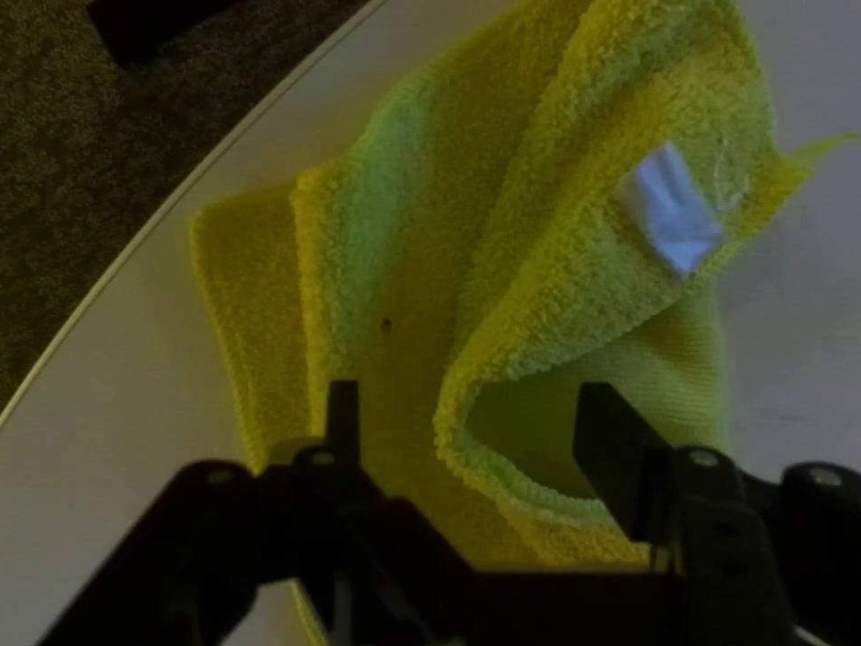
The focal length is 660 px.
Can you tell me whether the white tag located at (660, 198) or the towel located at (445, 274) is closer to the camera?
The white tag
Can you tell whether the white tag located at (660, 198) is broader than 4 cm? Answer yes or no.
No
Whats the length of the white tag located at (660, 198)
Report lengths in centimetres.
3.0 cm
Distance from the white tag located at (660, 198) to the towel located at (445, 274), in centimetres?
6.2 cm
